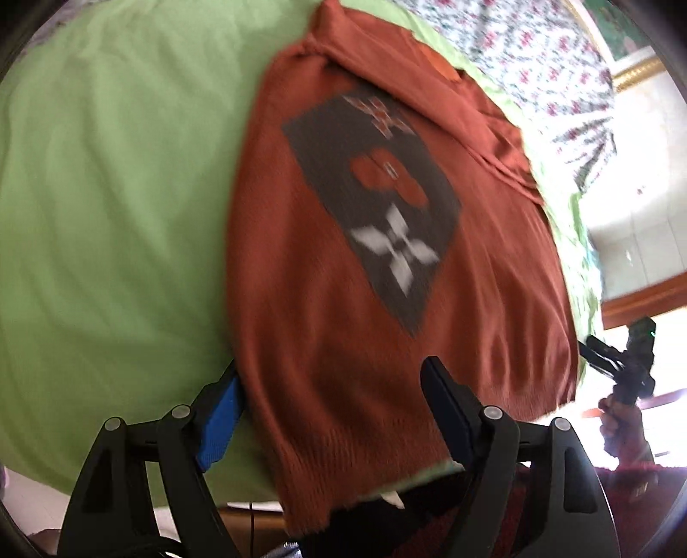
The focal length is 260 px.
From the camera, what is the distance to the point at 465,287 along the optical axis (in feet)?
0.61

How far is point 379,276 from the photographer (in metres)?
0.15

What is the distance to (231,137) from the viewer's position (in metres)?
0.13

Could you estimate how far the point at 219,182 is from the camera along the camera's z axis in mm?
123

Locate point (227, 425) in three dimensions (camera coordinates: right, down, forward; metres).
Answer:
(-0.040, 0.050, 0.082)

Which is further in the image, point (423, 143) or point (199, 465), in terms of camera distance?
point (423, 143)

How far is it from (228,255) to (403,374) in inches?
4.36

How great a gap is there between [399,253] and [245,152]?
113mm

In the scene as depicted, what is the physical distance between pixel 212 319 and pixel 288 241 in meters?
0.05

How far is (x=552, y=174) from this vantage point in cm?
51.7

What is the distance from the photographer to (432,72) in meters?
0.29

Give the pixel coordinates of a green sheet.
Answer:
[107, 214]

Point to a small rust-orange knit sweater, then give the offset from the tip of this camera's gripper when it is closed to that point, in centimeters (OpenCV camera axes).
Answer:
(343, 326), offset (0.3, -1.6, 0.2)

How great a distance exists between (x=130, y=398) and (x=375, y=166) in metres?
0.20

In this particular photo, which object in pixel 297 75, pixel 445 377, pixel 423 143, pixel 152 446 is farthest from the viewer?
pixel 423 143

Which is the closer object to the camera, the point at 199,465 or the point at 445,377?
the point at 199,465

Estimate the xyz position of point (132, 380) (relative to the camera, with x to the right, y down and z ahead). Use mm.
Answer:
(-90, 40, 85)

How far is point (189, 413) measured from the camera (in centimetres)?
6.8

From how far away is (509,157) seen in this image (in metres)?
0.34
